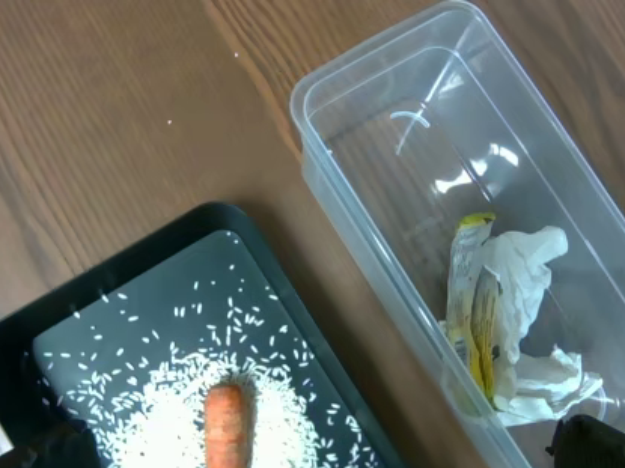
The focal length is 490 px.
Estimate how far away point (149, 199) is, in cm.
34.8
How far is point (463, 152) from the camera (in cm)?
37.2
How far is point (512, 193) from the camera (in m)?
0.347
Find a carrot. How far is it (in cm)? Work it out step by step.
Location: (226, 441)
Edge pixels: (207, 463), (248, 463)
Apparent size = 248 - 207 = 41 px
Real size ~ 2.6 cm
Depth = focal length * real size / apparent size = 490 * 2.6 / 41 = 31.1 cm
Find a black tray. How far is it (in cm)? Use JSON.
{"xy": [9, 367], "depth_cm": 31.4}
